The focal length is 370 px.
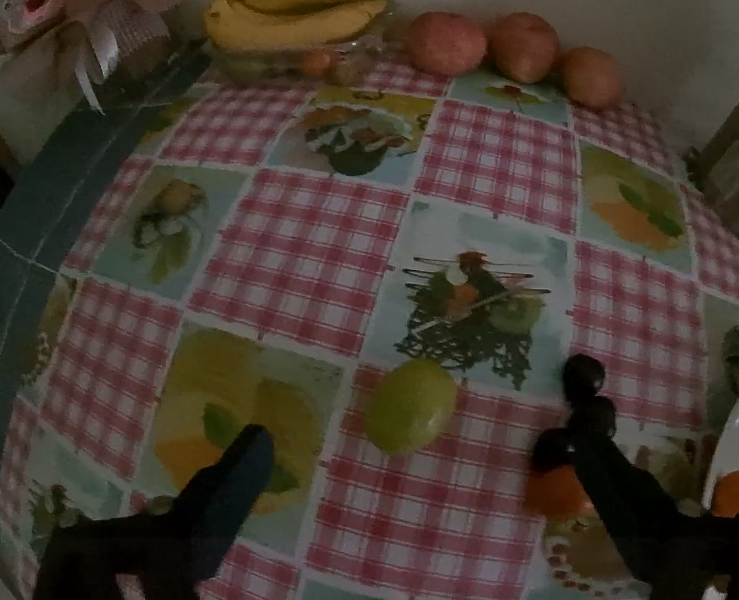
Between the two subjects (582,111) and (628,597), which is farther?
(582,111)

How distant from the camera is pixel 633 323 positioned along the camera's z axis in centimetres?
20.8

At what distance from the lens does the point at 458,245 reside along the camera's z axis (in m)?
0.24

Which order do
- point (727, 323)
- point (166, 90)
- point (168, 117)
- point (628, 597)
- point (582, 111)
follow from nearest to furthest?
1. point (628, 597)
2. point (727, 323)
3. point (582, 111)
4. point (168, 117)
5. point (166, 90)

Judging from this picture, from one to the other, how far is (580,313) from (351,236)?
160 mm

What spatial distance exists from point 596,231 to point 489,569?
0.24 meters

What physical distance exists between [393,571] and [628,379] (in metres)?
0.19

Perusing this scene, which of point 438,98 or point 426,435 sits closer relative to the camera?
point 426,435

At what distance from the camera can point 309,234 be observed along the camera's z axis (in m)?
0.25

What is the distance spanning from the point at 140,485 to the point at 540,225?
1.071 ft

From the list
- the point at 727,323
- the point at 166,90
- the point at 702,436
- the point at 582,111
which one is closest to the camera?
the point at 702,436

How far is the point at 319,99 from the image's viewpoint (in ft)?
1.02

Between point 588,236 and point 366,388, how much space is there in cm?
19.2

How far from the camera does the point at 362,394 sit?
20.4cm

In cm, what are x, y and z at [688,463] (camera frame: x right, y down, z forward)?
(21.3, 11.1, 16.4)

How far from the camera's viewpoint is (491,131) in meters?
0.28

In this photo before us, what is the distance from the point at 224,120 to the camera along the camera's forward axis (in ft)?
1.01

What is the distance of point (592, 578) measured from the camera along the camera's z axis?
14.5 centimetres

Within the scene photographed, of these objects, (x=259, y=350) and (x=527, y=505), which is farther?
(x=259, y=350)

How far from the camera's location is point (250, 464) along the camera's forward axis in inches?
3.68

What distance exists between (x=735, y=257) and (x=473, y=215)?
274 millimetres

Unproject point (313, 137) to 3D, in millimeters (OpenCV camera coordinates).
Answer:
(-50, -135, 287)

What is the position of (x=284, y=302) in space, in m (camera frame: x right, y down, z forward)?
(-0.053, 0.001, 0.230)
